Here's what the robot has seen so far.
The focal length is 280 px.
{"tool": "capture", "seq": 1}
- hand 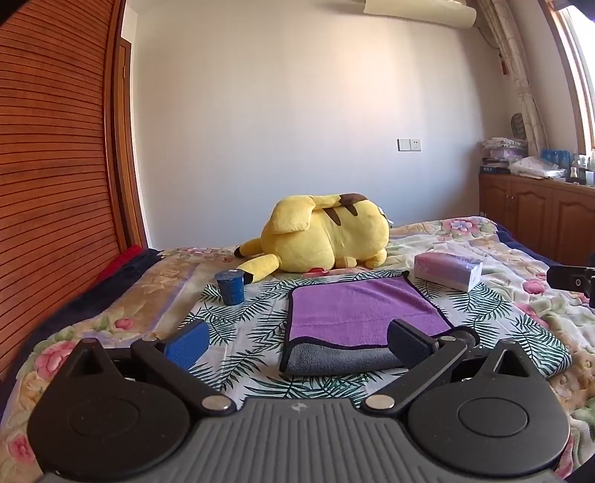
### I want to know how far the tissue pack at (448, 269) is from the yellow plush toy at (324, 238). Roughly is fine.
0.36 m

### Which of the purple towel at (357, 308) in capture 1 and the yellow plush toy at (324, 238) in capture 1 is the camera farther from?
the yellow plush toy

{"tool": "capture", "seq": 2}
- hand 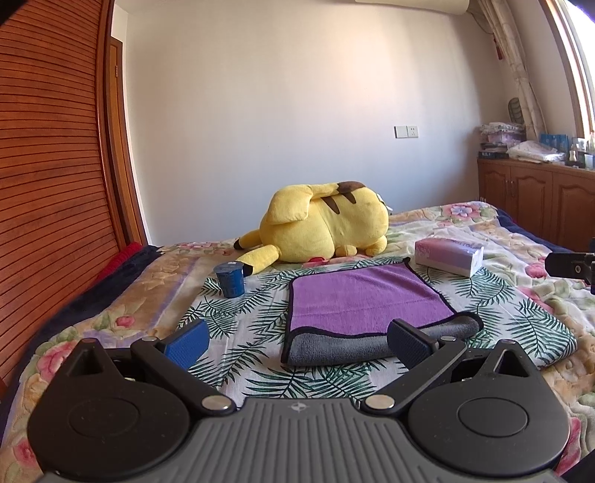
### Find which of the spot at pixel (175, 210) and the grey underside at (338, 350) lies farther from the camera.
the spot at pixel (175, 210)

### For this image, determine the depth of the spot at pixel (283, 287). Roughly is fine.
0.61 m

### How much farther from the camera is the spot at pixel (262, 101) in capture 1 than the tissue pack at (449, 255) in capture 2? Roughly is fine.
1.02 m

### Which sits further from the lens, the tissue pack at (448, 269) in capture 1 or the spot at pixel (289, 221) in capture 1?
the spot at pixel (289, 221) in capture 1

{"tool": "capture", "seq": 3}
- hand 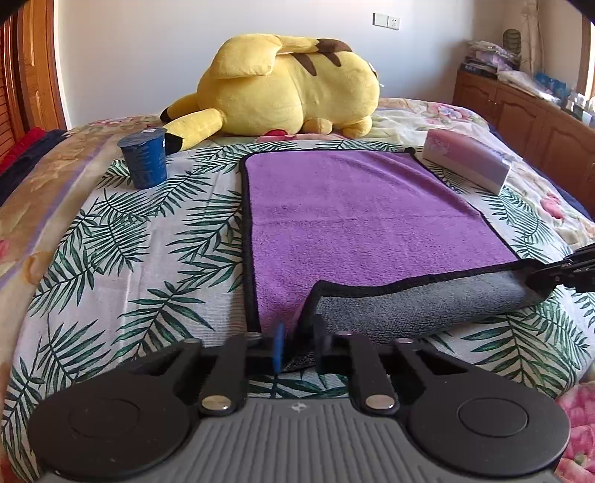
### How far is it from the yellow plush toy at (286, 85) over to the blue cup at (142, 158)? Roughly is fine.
0.32 m

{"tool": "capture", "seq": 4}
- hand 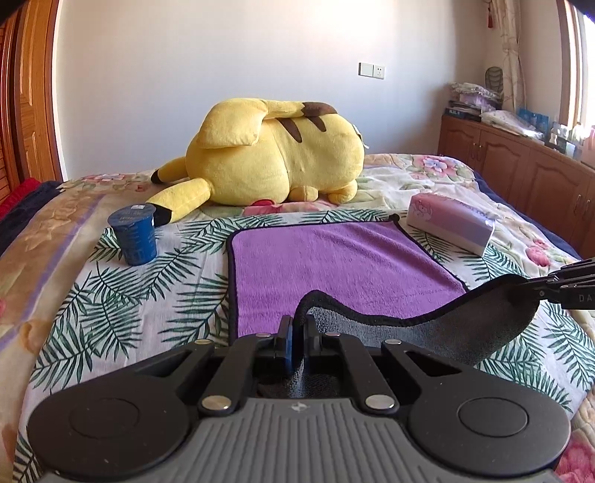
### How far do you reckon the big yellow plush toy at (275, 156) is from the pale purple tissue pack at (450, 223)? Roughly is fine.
0.35 m

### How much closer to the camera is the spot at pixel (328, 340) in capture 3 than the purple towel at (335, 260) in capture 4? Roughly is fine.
0.25 m

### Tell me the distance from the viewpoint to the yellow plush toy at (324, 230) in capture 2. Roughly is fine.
0.78 m

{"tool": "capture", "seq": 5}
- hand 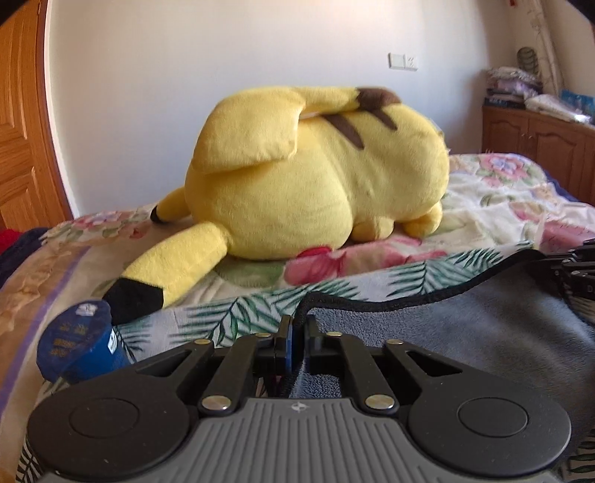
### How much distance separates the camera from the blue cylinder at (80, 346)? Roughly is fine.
0.12 m

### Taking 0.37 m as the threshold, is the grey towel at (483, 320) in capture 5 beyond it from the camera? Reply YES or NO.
NO

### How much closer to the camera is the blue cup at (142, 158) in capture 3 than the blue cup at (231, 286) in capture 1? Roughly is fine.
0.30 m

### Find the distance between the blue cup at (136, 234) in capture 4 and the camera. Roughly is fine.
0.30 m

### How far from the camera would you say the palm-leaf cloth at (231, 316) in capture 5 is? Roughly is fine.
0.24 m

